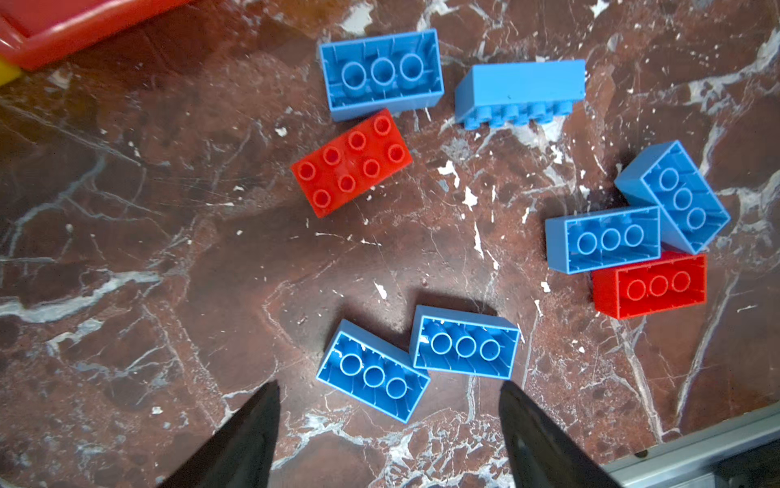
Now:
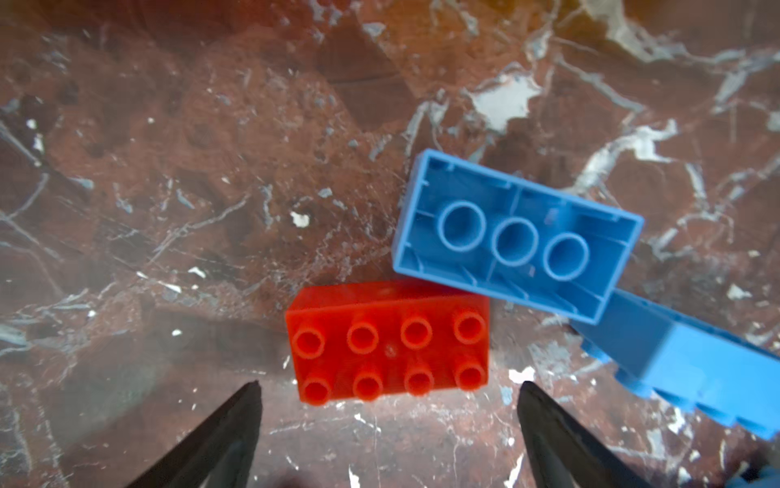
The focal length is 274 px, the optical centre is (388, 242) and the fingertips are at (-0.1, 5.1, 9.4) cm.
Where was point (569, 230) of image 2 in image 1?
[406, 53]
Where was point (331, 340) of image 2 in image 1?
[317, 164]
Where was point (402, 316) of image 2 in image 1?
[347, 136]
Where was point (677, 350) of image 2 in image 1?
[484, 80]
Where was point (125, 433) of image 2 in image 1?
[231, 316]
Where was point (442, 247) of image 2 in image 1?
[349, 90]
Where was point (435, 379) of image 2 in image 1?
[379, 163]
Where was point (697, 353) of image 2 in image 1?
[495, 75]
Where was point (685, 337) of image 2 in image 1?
[483, 72]
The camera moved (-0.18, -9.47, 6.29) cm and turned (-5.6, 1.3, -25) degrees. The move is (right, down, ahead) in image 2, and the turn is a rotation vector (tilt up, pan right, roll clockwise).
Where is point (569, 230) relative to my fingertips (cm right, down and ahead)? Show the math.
In image 1: (406, 53)
Lens distortion: small, but non-square pixels can throw off triangulation
Depth ~ 8.1 cm
Right of the camera = (x - centre x) * depth / focal length = (569 - 388) * 8.1 / 274 = 5.4 cm
Down from the camera = (y - centre y) * depth / focal length = (230 - 242) * 8.1 / 274 = -0.4 cm
Offset = (right, down, depth) - fingertips = (5.4, -0.4, 8.1) - (-0.1, 5.1, 9.4) = (5.5, -5.5, -1.3) cm
Between the fingers? no
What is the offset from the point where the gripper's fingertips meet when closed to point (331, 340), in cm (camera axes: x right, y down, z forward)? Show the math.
In image 1: (317, 164)
Lens distortion: small
Without the rotation = (317, 164) rotated by (5.6, -1.3, 25) degrees = (355, 109)
Parallax in y = 109 - 340 = -231 px
Pixels from centre = 109 - 242 = -133 px
Depth = (focal length * move down - pixels from centre * move ahead) / parallax = (274 * (-9.47) - (-133) * 6.29) / (-231) = (-2594.78 - (-836.57)) / (-231) = -1758.21 / (-231) = 7.6 cm
Right of the camera ~ -1.6 cm
Down from the camera ~ 2.5 cm
Offset = (right, down, depth) - fingertips = (-1.6, 2.5, 7.6) - (-0.1, 5.1, 9.4) = (-1.5, -2.6, -1.8) cm
Between the fingers? no
